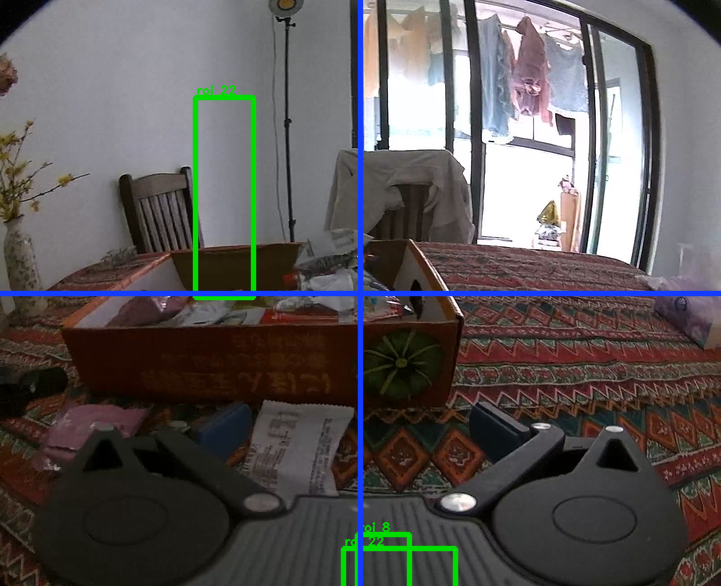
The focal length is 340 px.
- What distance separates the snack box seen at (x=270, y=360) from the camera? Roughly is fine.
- 0.2 metres.
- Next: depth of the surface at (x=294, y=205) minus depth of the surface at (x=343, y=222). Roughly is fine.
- 0.6 metres.
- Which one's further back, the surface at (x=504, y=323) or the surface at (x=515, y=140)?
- The surface at (x=515, y=140).
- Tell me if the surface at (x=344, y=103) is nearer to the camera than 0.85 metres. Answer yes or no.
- No.
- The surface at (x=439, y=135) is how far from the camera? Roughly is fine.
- 1.8 metres.
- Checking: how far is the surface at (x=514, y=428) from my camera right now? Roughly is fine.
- 0.1 metres.
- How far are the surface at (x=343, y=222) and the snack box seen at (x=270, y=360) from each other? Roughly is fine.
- 1.1 metres.
